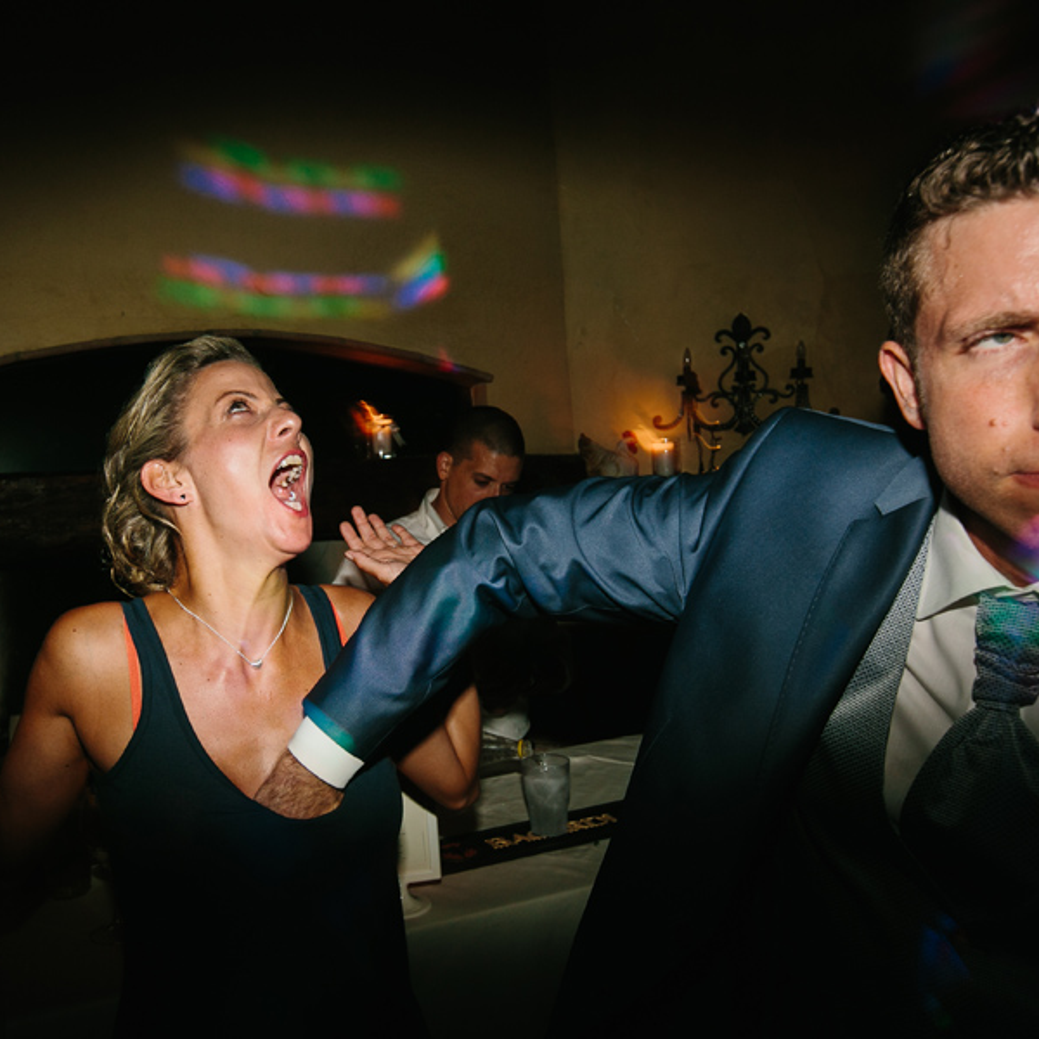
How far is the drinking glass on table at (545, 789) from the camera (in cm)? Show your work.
Edges: (545, 752), (547, 837)
True size ~ 23.6 cm
Size in the image = sqrt((547 - 545)**2 + (837 - 752)**2) = 85 px
Focal length ~ 780 px
Depth = focal length * true size / size in the image = 780 * 23.6 / 85 = 216.6 cm
